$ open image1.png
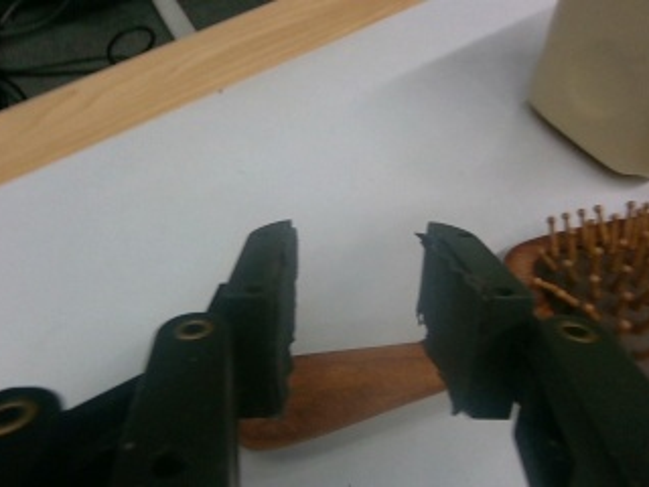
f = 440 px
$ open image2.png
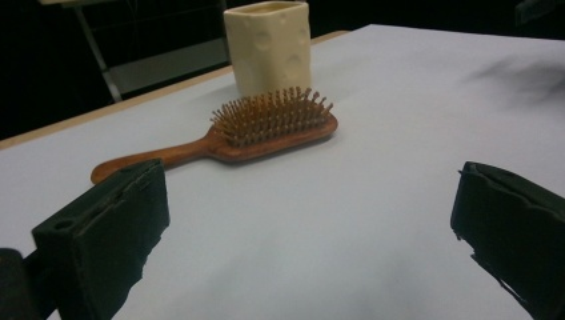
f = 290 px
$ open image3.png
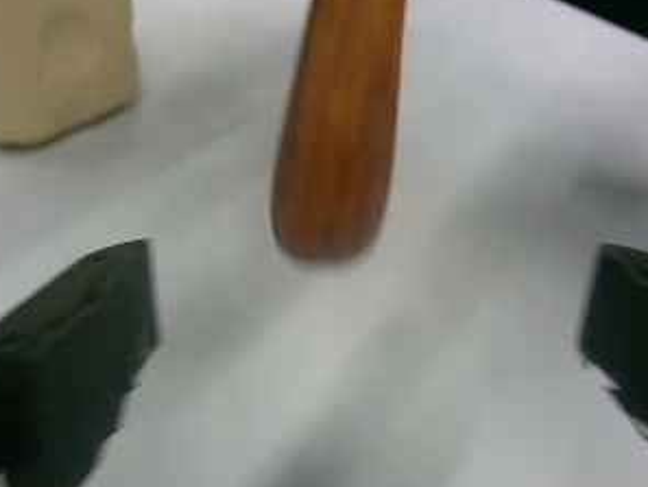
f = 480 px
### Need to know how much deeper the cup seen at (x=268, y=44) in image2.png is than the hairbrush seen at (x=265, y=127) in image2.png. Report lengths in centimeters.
Around 4.3 cm

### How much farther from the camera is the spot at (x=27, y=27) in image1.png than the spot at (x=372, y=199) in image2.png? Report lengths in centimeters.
120.2 cm

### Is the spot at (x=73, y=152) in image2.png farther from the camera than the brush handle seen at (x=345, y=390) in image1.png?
Yes

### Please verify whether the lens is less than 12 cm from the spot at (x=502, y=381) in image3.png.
No

